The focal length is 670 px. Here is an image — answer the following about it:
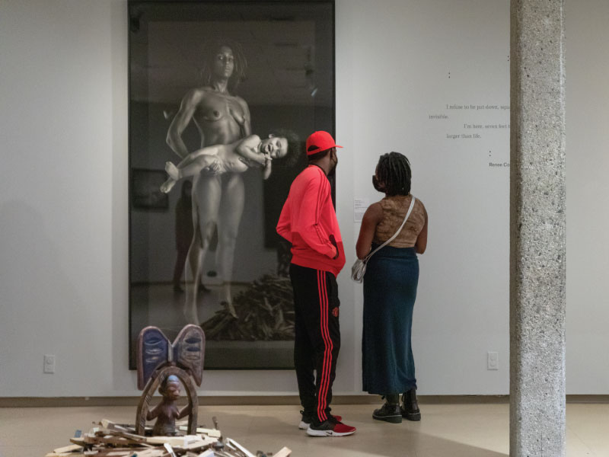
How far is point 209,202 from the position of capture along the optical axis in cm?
476

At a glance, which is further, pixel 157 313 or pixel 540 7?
pixel 157 313

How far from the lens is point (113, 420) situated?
438cm

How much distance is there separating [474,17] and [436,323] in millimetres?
2212

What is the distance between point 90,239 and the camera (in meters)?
4.81

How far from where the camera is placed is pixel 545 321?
3.35 m

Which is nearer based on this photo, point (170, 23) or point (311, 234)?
point (311, 234)

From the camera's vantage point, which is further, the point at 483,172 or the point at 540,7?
the point at 483,172

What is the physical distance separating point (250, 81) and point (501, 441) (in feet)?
9.48

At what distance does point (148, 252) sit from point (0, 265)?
1066 mm

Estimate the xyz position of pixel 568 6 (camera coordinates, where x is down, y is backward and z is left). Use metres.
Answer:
(-1.59, -4.80, -1.89)

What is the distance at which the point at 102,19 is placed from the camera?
4.78 meters

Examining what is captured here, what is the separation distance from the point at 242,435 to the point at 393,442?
0.91 meters

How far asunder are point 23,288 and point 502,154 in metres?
3.56

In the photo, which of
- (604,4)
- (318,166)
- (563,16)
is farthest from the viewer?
(604,4)

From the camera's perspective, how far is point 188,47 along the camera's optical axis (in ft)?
15.6

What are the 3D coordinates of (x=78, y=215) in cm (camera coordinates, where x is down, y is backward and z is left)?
(-10, -481, 162)

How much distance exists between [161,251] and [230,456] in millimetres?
2078

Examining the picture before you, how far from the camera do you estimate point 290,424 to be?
4.35m

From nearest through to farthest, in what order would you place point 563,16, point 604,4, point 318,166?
point 563,16 < point 318,166 < point 604,4

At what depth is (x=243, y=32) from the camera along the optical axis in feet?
15.6

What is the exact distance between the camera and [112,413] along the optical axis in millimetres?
4598

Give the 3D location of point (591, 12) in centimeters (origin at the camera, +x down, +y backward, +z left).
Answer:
(-155, -480, -205)
